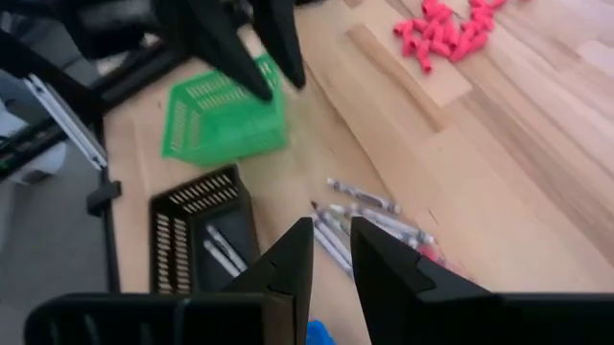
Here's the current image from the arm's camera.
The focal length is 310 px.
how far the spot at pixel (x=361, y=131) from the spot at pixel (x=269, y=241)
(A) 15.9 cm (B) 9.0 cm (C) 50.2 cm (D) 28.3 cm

(A) 15.9 cm

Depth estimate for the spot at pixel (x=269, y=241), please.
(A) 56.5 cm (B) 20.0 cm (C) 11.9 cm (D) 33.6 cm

(D) 33.6 cm

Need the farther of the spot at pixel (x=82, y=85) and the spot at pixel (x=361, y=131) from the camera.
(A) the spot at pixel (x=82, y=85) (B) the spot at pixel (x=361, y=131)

(A) the spot at pixel (x=82, y=85)

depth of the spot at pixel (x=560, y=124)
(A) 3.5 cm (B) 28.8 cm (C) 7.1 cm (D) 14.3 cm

(B) 28.8 cm

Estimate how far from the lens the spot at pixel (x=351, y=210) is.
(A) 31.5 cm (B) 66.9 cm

(A) 31.5 cm

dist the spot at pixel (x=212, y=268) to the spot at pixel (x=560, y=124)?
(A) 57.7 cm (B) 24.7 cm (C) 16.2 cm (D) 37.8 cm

(D) 37.8 cm

